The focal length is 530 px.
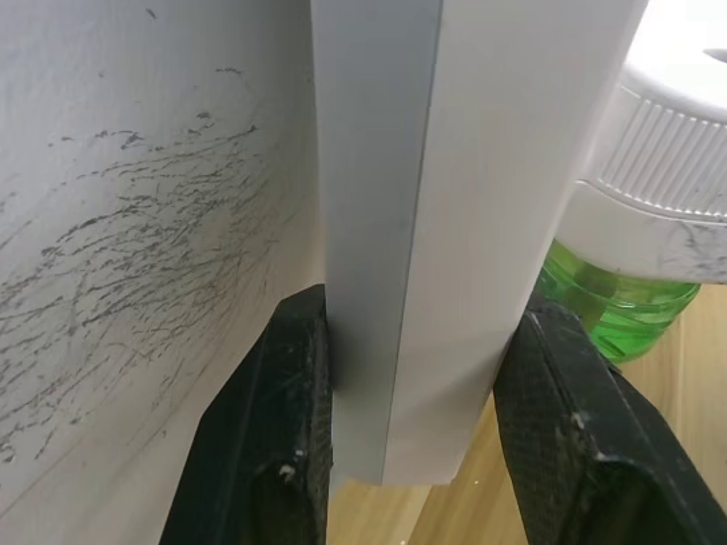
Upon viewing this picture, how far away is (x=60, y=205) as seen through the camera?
0.213ft

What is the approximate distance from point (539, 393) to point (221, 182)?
0.201 feet

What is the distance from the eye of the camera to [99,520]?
0.11m

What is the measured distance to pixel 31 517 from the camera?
0.09 m

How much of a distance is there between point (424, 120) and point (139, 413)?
0.08 m

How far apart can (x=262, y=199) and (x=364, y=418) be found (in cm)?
4.7

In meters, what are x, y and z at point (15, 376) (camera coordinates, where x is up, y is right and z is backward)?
(-0.014, -0.048, -0.072)

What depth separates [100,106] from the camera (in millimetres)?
64

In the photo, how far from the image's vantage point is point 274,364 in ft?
0.23

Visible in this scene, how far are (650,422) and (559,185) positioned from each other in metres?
0.03

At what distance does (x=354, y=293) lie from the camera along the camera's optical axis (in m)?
0.07

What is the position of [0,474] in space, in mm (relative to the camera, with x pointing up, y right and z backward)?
(-30, -54, -78)

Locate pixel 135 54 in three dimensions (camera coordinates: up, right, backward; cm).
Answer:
(2.7, -2.9, -6.5)

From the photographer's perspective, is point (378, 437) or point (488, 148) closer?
point (488, 148)

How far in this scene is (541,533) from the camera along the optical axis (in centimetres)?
7.0

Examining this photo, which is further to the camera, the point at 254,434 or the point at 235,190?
the point at 235,190

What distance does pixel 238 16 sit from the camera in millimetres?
77

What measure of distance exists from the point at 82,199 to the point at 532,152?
5.6cm

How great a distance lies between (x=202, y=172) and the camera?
3.38 inches

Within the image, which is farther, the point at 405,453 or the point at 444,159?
the point at 405,453

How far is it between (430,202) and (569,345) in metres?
0.03
